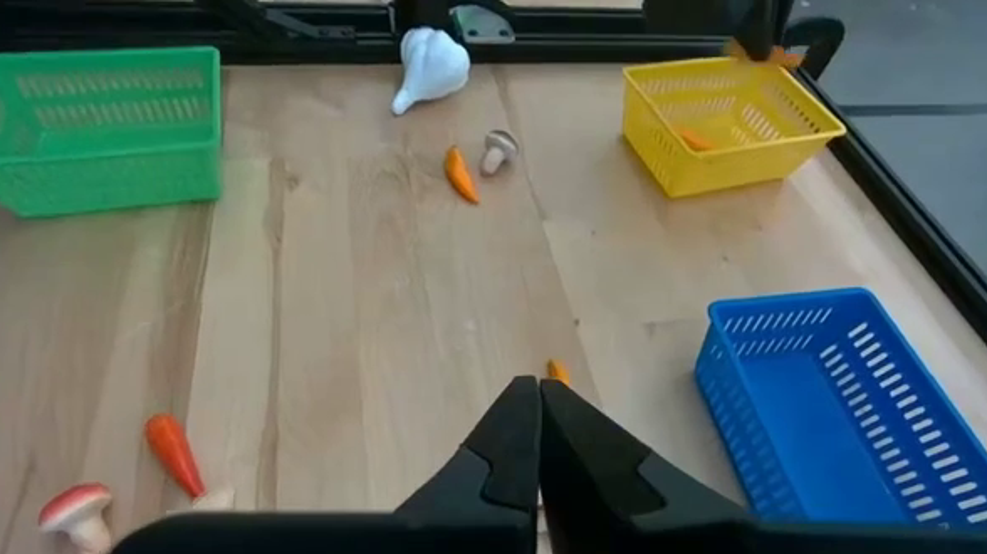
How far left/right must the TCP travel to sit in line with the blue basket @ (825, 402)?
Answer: right 7.9 in
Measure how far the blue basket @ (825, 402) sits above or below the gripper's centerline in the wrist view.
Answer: down 4.8 in
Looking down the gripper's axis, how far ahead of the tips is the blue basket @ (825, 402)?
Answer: roughly 8.1 in
